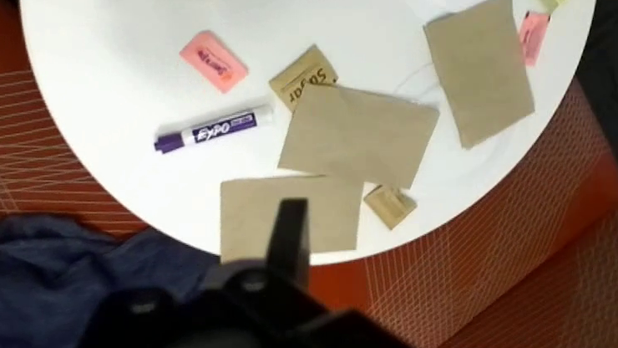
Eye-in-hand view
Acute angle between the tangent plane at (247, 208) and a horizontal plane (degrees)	1
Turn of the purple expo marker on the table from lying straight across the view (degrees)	11
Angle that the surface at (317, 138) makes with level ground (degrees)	0
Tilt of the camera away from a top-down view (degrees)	33
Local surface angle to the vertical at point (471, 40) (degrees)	90
